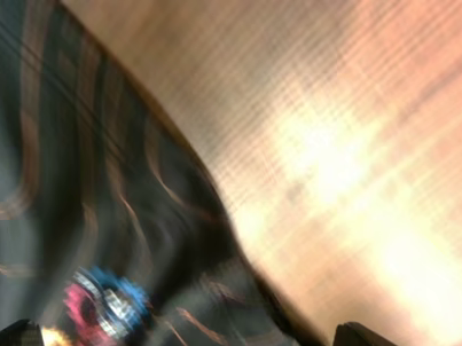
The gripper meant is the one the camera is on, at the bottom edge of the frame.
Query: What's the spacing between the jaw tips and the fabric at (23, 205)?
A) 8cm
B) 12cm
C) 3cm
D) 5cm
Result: A) 8cm
